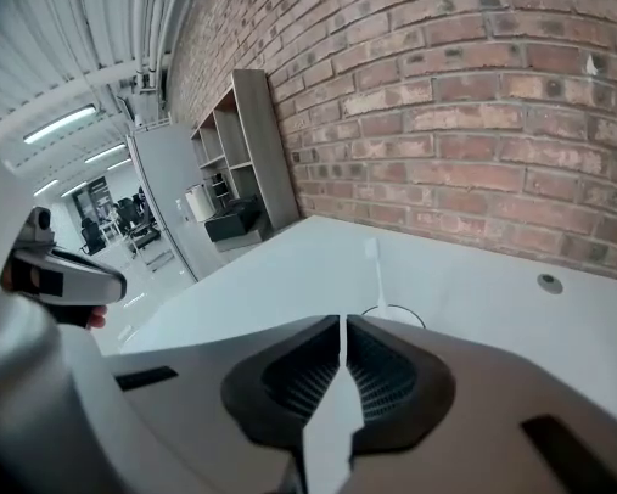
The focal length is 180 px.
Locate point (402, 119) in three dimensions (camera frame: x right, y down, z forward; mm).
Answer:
(192, -270, 303)

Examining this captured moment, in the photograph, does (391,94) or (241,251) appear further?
(241,251)

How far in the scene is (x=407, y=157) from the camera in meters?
0.342

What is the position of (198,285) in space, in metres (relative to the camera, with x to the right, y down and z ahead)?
(-0.313, 0.112, 0.502)

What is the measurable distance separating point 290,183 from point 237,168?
274 mm

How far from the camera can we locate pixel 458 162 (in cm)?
26.5

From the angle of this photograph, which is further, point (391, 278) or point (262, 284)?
point (262, 284)

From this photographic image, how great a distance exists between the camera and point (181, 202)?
107.6 cm

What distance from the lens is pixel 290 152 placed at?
62.9 cm

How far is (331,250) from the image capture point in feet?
1.600

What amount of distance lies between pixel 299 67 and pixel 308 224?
20.06 inches

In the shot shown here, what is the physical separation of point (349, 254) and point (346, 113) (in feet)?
1.193

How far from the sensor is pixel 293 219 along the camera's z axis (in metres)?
0.760

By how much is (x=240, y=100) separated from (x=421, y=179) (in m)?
0.595

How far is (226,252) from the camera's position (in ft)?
2.203

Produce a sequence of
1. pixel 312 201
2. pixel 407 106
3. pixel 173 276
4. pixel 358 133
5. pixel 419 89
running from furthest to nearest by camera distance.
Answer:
pixel 173 276 → pixel 312 201 → pixel 358 133 → pixel 407 106 → pixel 419 89

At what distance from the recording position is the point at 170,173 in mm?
1309

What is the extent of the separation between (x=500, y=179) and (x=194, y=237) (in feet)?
3.829

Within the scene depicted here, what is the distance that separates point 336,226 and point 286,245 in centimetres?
16.9

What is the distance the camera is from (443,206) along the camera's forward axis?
33.5 cm

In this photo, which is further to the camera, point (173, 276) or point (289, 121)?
point (173, 276)

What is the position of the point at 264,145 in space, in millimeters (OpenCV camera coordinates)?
(-162, -349, 588)

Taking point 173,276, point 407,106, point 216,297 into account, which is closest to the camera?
point 407,106
